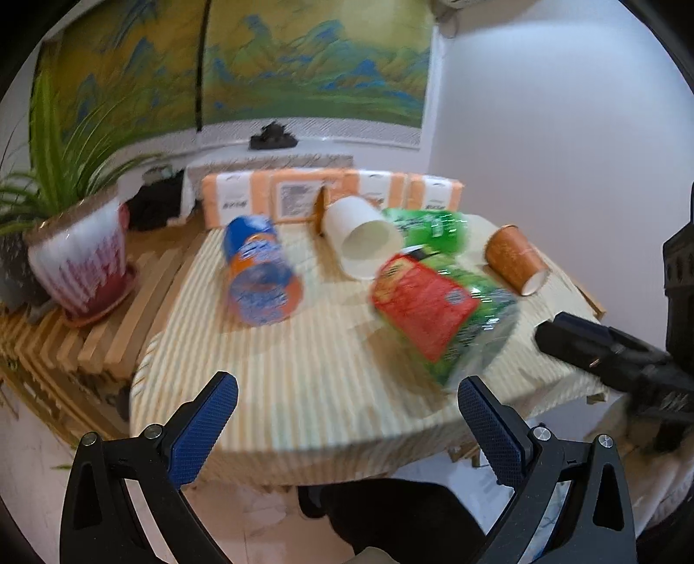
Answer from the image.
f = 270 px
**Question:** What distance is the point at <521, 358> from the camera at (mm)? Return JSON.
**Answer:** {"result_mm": 226}

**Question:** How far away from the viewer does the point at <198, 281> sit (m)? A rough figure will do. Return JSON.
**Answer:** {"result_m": 0.28}

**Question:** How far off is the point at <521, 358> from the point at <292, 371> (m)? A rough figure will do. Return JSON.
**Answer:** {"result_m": 0.22}

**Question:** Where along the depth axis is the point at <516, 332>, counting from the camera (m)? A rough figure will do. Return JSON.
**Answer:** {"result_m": 0.26}

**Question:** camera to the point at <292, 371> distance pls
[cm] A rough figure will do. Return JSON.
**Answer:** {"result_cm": 20}

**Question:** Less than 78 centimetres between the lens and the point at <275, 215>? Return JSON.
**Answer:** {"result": true}

